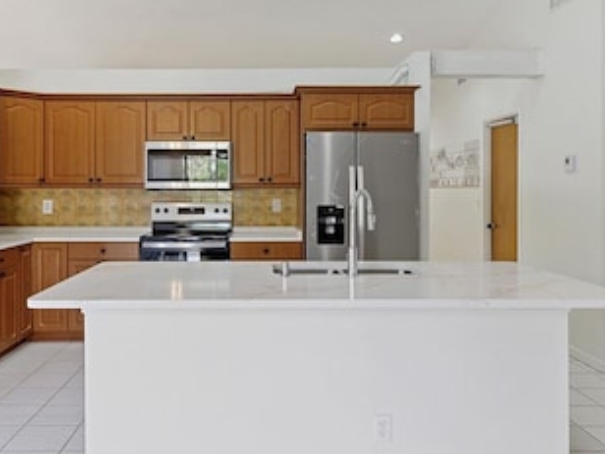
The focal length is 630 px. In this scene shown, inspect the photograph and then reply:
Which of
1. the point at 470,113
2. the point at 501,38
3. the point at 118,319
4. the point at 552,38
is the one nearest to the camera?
the point at 118,319

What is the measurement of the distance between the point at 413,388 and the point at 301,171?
294 centimetres

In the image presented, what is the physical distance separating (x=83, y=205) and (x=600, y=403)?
4.62m

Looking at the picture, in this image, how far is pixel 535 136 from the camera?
5.34 m

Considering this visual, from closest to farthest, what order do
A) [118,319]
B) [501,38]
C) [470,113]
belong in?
[118,319], [501,38], [470,113]

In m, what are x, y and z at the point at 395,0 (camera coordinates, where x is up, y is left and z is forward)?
(1.99, -0.81, 5.55)

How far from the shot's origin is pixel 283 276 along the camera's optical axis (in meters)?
3.00

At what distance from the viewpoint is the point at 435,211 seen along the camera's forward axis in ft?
27.6

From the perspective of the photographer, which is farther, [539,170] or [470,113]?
[470,113]

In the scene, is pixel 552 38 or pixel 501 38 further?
pixel 501 38

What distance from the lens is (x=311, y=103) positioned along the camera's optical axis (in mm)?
5510

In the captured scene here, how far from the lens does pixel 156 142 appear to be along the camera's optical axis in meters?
5.83

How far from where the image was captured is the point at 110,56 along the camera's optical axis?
6090 millimetres

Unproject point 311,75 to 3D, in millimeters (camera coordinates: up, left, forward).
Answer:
(1566, -81, 6487)

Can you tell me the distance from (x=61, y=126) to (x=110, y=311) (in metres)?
3.72

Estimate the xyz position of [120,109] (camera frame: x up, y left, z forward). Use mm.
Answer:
(1109, 1709, 5805)

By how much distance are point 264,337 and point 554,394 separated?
1230 mm

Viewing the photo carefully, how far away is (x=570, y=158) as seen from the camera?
4.74 m

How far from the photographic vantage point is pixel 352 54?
6474 mm

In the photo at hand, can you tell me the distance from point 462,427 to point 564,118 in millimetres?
2967

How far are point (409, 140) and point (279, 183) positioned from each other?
135cm

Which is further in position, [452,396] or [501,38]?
[501,38]

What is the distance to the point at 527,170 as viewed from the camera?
552 centimetres
